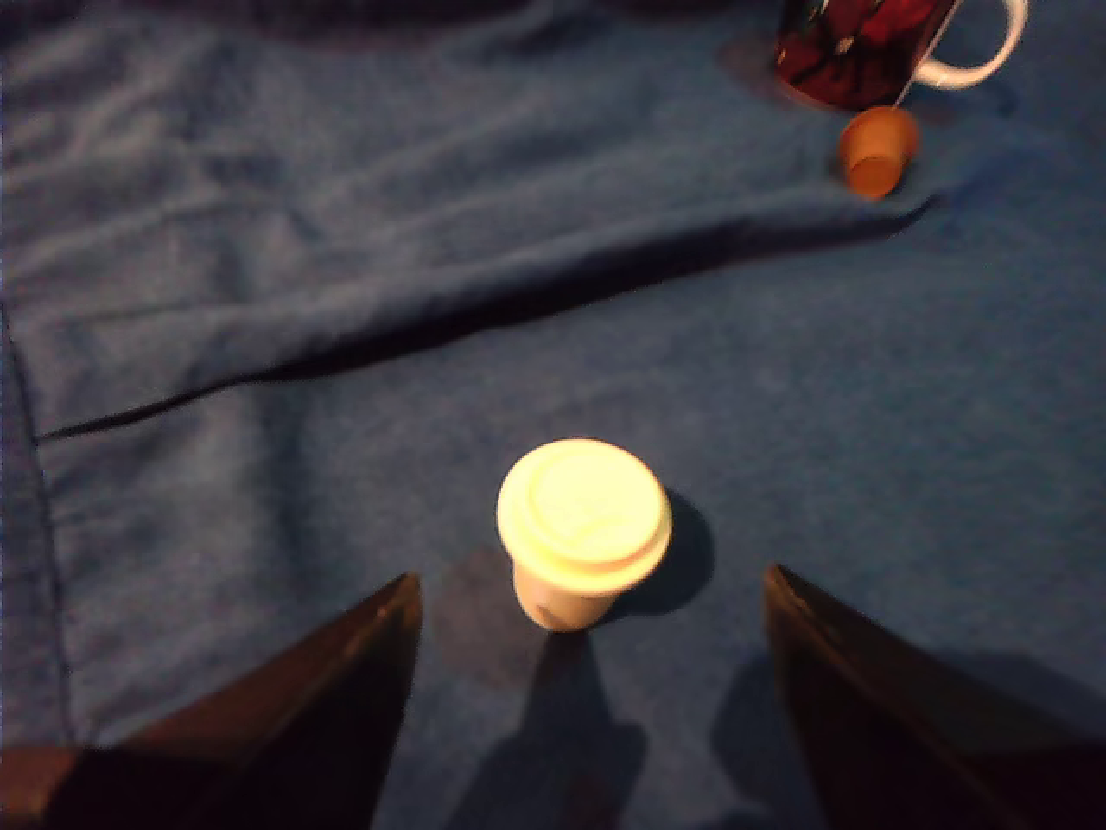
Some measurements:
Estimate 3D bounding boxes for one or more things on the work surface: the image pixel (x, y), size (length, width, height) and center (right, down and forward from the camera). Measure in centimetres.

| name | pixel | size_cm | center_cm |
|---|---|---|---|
| white paper cup | [581, 523] | [3.3, 3.3, 3.8] | [0.4, 3.1, 17.0] |

